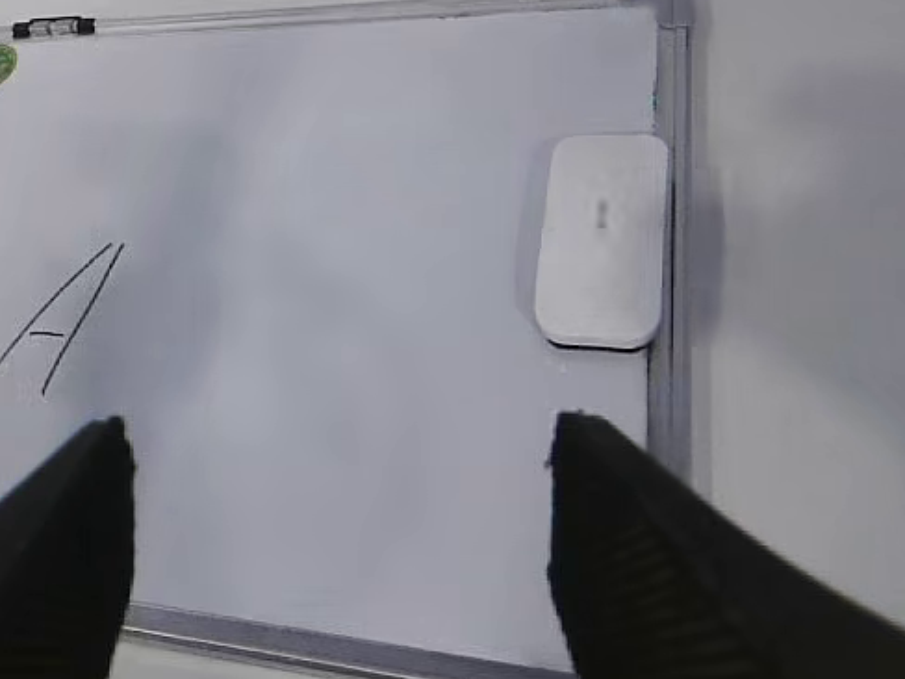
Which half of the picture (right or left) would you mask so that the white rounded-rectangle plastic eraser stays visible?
Left.
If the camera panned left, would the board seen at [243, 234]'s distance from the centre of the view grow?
No.
